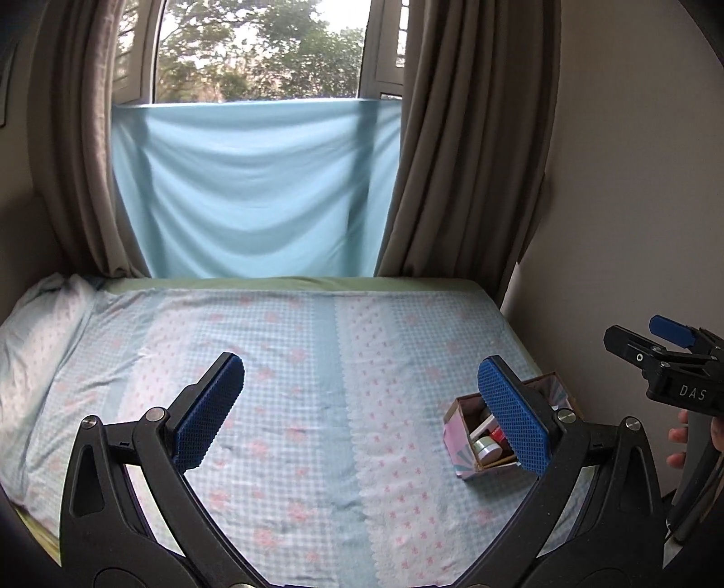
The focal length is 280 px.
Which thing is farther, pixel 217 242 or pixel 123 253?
pixel 217 242

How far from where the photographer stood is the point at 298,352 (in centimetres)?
70.8

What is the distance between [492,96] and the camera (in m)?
0.71

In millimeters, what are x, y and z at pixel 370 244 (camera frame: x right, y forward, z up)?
(33, 1173, 140)

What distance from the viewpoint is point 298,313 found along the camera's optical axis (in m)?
0.82

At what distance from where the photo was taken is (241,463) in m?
0.44

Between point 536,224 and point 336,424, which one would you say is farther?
point 536,224

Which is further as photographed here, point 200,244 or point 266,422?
point 200,244

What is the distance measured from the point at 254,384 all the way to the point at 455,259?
33.55 inches

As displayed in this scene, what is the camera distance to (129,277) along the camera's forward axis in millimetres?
863

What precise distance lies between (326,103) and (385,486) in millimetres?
1126

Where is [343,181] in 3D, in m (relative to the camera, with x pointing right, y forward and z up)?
(-0.072, 1.024, 0.369)

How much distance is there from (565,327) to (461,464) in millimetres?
620

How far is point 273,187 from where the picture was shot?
0.98 metres

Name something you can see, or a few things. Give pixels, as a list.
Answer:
- pillow (31, 325)

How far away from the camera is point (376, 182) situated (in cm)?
104.7

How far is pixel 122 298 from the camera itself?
28.28 inches
